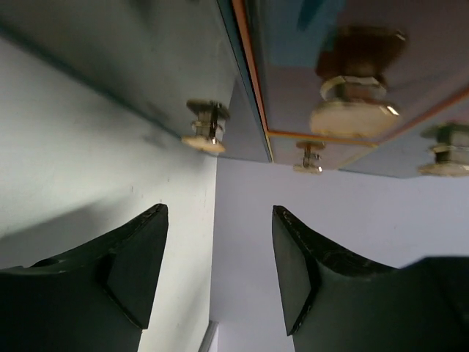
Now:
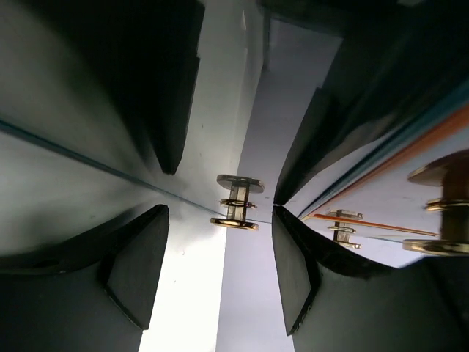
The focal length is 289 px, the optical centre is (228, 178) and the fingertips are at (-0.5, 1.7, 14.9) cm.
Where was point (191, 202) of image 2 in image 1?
[173, 133]
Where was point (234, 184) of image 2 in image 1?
[201, 108]
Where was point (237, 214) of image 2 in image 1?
[205, 131]
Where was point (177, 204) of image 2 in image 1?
[159, 132]
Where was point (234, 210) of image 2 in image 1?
[202, 128]
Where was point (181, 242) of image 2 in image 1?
[165, 169]
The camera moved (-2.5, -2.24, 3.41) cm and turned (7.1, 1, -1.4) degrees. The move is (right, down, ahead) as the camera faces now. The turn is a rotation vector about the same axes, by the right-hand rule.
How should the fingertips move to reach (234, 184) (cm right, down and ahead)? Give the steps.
Same point in image 1: (201, 108)
Lens distortion: small
With the camera's turn undone = (201, 108) rotated by (-7.1, -1, 1.4) degrees = (198, 144)
Disparity in y = 144 - 184 = -40 px
Pixels from centre = 144 - 178 = -34 px
Depth = (focal length · move down - pixels from centre · move ahead) / disparity = (289 · (-2.24) - (-34) · 3.41) / (-40) = (-647.36 - (-115.94)) / (-40) = -531.42 / (-40) = 13.3 cm
Right of the camera = (x - centre x) · depth / focal length = (234 - 228) · 13.3 / 289 = 0.3 cm
Down from the camera = (y - centre y) · depth / focal length = (184 - 178) · 13.3 / 289 = 0.3 cm
Offset = (right, down, depth) - fingertips = (0.3, 0.3, 13.3) - (-0.5, 1.7, 14.9) = (0.8, -1.4, -1.6) cm
Would the fingertips close on that exact spot? no
